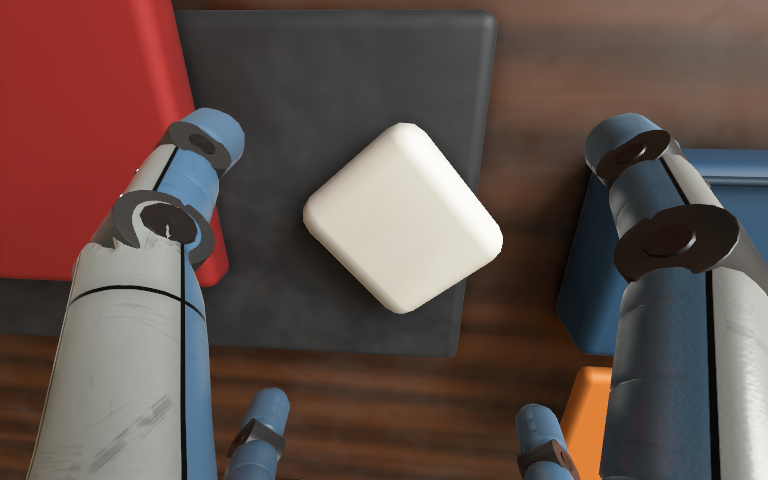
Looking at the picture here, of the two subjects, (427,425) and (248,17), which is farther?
(427,425)

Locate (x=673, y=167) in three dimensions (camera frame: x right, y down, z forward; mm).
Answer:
(58, -15, 71)

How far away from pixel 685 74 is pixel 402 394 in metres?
0.31

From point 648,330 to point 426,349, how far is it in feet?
0.77

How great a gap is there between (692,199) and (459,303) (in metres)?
0.20

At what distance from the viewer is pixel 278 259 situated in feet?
0.81

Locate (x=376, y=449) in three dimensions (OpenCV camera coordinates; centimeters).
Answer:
(-0.8, 22.0, 36.8)

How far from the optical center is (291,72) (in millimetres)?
194

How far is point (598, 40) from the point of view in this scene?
0.641 feet

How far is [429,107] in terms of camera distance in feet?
0.65

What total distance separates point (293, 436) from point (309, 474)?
0.215 ft

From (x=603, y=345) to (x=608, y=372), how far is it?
17 millimetres

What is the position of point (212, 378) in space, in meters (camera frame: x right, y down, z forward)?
(-0.165, 0.134, 0.338)

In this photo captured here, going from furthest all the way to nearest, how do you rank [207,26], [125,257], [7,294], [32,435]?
[32,435]
[7,294]
[207,26]
[125,257]

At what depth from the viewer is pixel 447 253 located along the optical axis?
202 millimetres

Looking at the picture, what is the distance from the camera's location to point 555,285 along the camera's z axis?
266mm

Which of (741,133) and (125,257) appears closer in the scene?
(125,257)

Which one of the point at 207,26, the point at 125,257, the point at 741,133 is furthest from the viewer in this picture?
the point at 741,133

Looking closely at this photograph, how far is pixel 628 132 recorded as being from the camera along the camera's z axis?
8.9 cm

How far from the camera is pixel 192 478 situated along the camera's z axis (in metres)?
0.04

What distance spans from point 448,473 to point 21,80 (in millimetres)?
463

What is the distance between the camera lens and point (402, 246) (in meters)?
0.20

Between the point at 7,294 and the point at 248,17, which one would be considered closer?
the point at 248,17
